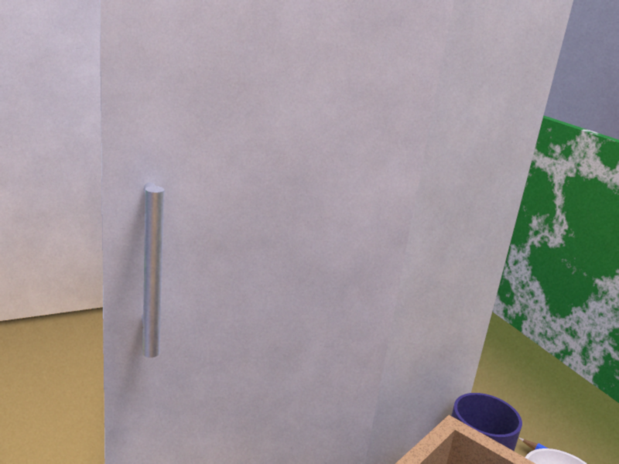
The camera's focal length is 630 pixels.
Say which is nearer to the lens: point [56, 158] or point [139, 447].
point [139, 447]
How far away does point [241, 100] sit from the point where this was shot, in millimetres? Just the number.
395
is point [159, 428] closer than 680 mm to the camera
yes
